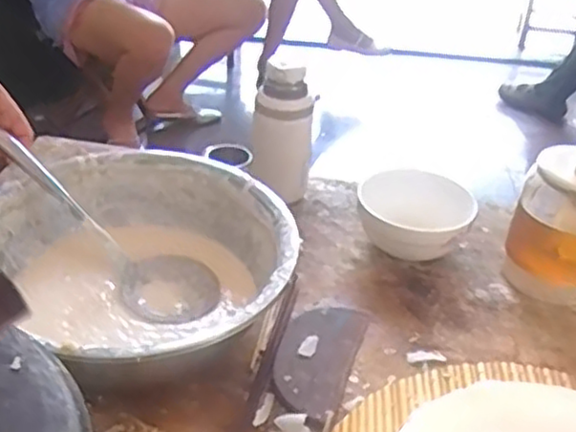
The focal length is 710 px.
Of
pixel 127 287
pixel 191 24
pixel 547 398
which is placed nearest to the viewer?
pixel 547 398

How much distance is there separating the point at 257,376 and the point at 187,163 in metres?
0.288

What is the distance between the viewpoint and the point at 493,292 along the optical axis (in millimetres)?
913

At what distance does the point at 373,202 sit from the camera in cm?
95.2

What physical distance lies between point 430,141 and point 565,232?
202.3cm

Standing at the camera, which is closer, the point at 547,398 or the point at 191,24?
the point at 547,398

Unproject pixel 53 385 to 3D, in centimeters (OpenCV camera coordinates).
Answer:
(-18.0, 13.0, 53.9)

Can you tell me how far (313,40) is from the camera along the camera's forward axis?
8.753 feet

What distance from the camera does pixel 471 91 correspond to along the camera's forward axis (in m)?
2.797

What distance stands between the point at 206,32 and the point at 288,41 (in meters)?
0.503

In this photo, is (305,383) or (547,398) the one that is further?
(305,383)

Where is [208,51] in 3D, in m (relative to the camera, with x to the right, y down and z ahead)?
(-0.255, -0.531, 2.288)

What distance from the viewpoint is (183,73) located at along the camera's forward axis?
2.343 m

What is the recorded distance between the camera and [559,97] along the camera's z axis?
2491 mm

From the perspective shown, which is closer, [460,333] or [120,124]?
[460,333]

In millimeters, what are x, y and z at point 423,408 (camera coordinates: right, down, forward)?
(123, 175, 656)

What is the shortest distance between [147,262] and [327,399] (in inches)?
10.51

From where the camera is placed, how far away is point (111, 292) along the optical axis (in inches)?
31.93

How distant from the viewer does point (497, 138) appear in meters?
2.803

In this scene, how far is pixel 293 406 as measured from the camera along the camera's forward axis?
0.726 metres

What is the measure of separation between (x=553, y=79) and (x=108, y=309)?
6.857 ft

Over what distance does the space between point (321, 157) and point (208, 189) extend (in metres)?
2.116

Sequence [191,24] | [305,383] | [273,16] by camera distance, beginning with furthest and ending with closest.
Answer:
[273,16]
[191,24]
[305,383]
